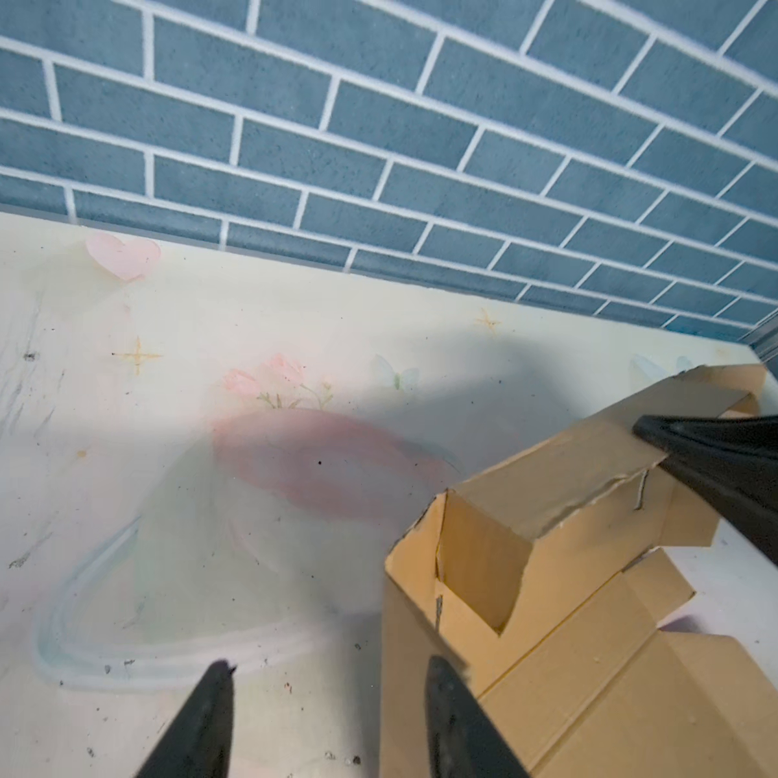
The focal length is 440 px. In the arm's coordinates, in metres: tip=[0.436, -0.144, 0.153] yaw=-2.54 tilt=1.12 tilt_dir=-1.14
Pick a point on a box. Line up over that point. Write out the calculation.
Box: pixel (590, 711)
Spot straight below the gripper: (216, 726)
Error right in the picture ≈ 0.213 m
Error up in the picture ≈ 0.007 m
Picture right, in the arm's axes = (cos(yaw), sin(yaw)) = (cos(-2.54), sin(-2.54)) = (-0.824, -0.566)
Picture up, in the arm's axes = (-sin(yaw), cos(yaw)) = (0.566, -0.824)
Move = error right × picture right + error up × picture up = 0.213 × (-0.824, -0.566) + 0.007 × (0.566, -0.824) = (-0.172, -0.126) m
New position = tip + move = (0.436, -0.144) + (-0.172, -0.126) = (0.264, -0.270) m
Distance to move = √((-0.172)² + (-0.126)²) = 0.213 m
Already lined up (within 0.02 m)? 0.213 ≥ 0.02, so no
